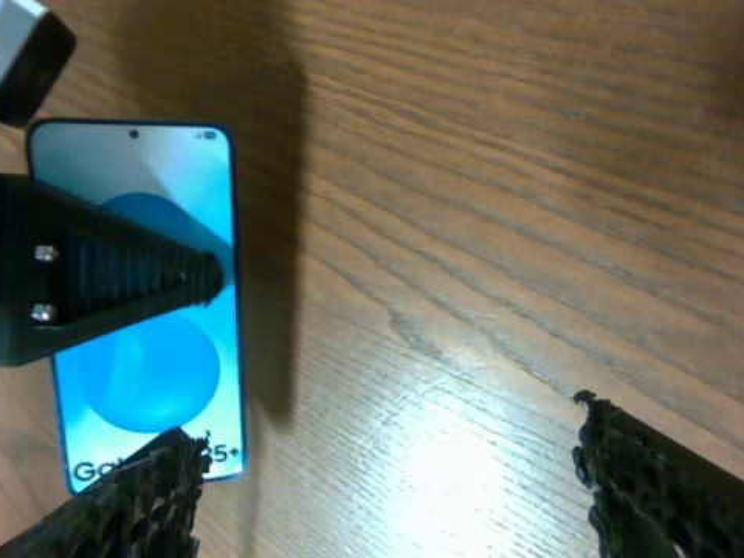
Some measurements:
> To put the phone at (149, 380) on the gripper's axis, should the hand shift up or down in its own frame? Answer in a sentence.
For pointing at the phone at (149, 380), the required vertical shift in the tool frame is down.
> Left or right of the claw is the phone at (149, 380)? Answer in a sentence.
From the hand's current position, the phone at (149, 380) is to the left.
